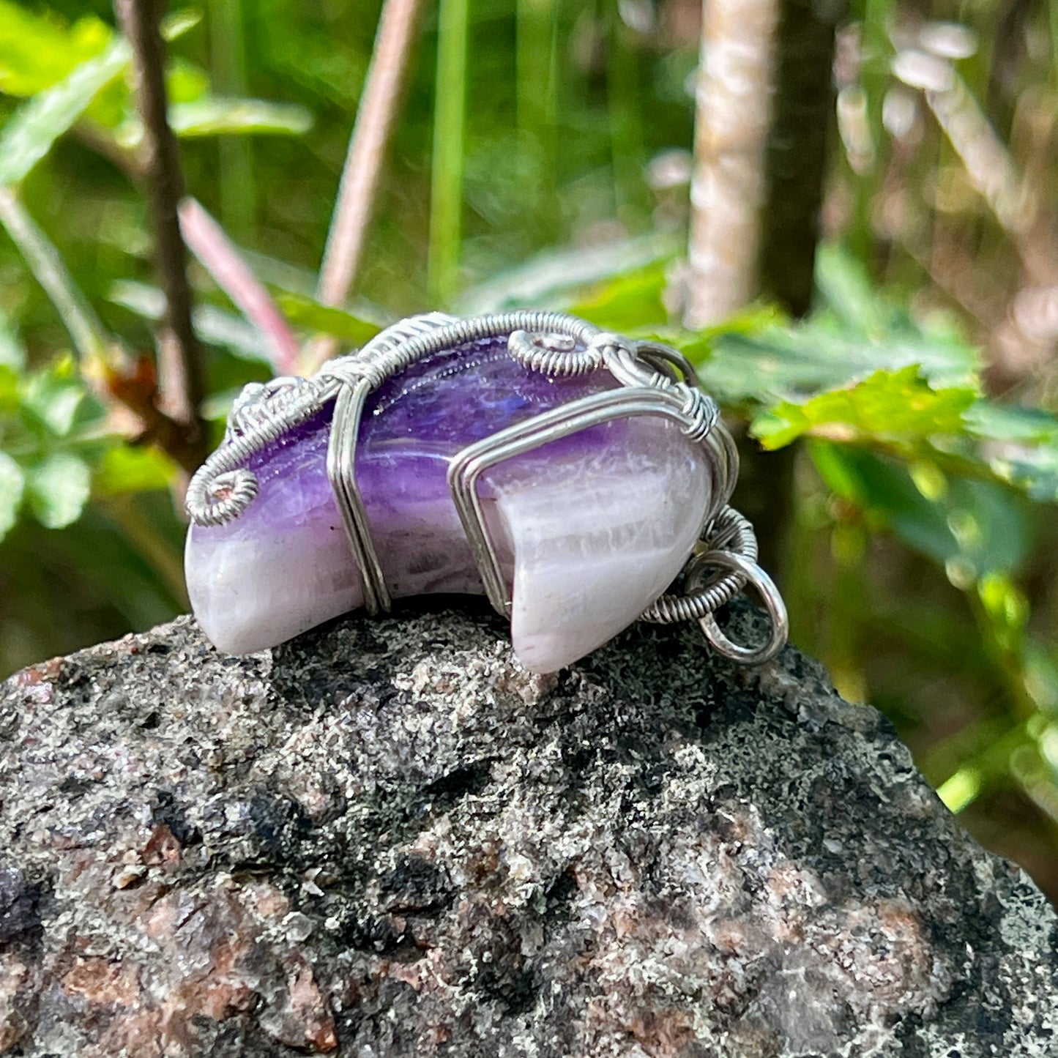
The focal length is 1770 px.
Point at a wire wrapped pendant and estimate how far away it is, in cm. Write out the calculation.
Position in the image: (478, 490)
Edge pixels: (190, 494), (732, 485)
Span in the image = sqrt((732 - 190)^2 + (494 - 485)^2) = 542 px
True span ≈ 3.1 cm
Depth = focal length * true span / span in the image = 1770 * 3.1 / 542 = 10.1 cm
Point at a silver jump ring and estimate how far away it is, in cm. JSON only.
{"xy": [765, 597], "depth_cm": 10.2}
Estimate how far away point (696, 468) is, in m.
0.102
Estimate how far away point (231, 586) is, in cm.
9.8
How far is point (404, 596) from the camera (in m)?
0.105
